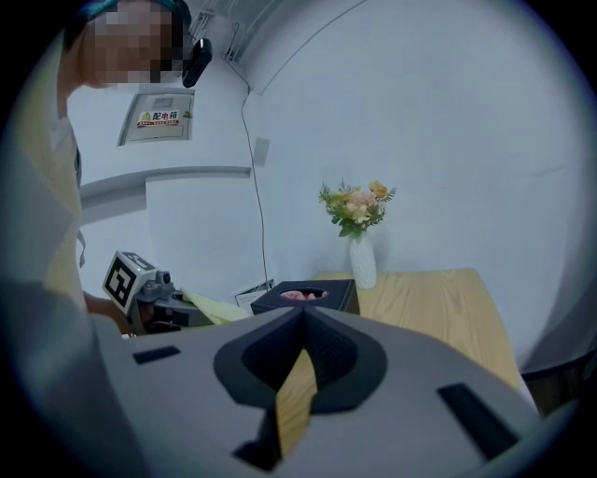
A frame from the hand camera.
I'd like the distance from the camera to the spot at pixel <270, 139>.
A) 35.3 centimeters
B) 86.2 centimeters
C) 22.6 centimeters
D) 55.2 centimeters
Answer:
B
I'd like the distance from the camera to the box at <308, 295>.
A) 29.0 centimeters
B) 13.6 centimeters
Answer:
A
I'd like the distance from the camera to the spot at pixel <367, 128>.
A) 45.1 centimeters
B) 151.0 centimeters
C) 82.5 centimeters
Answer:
A
